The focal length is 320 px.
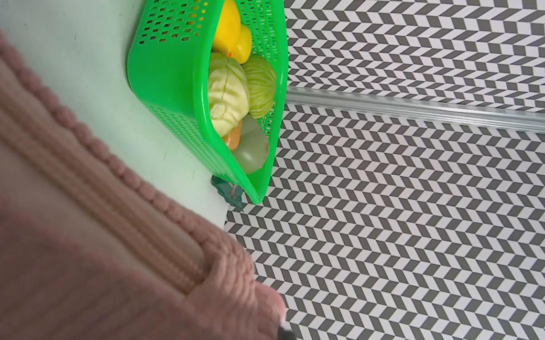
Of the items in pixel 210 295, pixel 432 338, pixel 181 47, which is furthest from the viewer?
pixel 432 338

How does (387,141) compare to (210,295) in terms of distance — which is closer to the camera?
(210,295)

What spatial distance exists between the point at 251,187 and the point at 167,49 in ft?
0.784

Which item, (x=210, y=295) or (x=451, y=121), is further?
(x=451, y=121)

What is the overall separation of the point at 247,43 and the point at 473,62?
465 millimetres

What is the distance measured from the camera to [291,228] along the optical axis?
789 millimetres

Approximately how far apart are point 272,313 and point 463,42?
25.79 inches

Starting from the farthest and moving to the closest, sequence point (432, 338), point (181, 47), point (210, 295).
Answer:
point (432, 338), point (181, 47), point (210, 295)

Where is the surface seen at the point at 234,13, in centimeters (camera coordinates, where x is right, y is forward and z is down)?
(-4.5, 36.2, -17.1)

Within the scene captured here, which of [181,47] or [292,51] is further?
[292,51]

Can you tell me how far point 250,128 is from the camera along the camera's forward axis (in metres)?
0.465

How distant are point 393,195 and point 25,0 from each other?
758 mm

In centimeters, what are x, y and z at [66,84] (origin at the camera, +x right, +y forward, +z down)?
(-15.7, 22.6, -6.1)

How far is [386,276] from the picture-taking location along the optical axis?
2.432 feet

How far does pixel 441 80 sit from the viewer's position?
720 millimetres

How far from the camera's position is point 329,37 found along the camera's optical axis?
25.34 inches

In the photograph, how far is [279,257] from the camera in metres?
0.774

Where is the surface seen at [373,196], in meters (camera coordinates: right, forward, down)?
(0.231, 0.791, 0.056)

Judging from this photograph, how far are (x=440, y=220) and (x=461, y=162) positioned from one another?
13.9cm

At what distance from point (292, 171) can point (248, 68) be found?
405mm

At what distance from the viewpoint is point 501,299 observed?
0.710 metres

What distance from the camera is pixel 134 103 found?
31.3 centimetres

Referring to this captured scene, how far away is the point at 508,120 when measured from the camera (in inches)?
30.81
